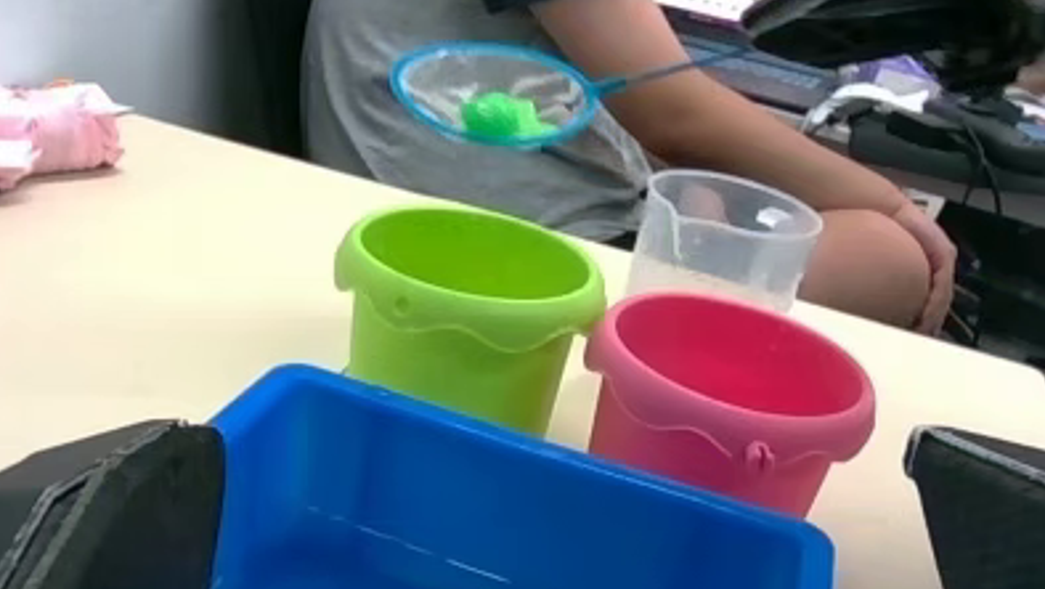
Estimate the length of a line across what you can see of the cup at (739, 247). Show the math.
Real size ≈ 9.3 cm
Endpoints: (641, 227), (807, 262)
Apparent size = √((807 - 641)² + (262 - 227)²) = 170 px
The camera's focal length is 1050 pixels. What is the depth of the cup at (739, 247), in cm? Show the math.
Depth = focal length × real size / apparent size = 1050 × 9.3 / 170 = 57.4 cm
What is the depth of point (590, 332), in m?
0.457
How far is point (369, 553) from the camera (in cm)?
37.5
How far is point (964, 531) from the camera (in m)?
0.092
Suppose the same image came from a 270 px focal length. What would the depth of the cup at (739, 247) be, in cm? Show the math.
Depth = focal length × real size / apparent size = 270 × 9.3 / 170 = 14.8 cm
